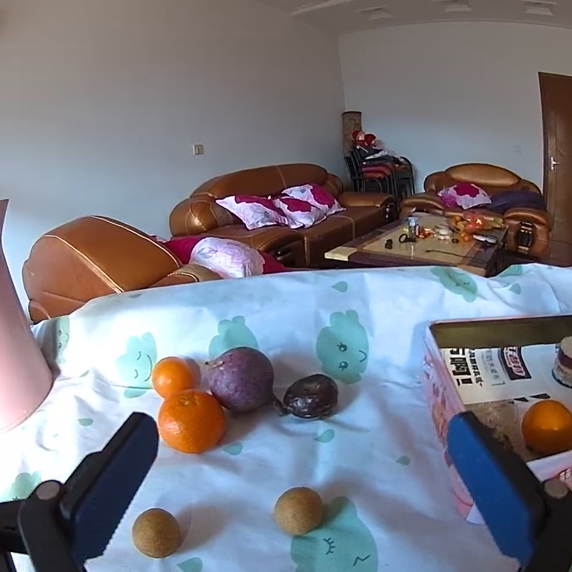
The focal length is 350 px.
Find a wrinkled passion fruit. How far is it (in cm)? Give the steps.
Pixel: (309, 398)
Edge pixels: (284, 396), (337, 396)
Apparent size = 337 − 284 = 53 px
Physical size ≈ 3.7 cm
Depth = focal length × physical size ÷ apparent size = 350 × 3.7 ÷ 53 = 24.4 cm
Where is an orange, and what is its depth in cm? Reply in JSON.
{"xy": [192, 420], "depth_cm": 20.7}
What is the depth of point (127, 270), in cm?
101.7
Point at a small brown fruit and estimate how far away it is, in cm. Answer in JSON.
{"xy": [157, 539], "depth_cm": 13.4}
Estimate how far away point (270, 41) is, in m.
2.819
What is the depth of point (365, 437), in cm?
21.5
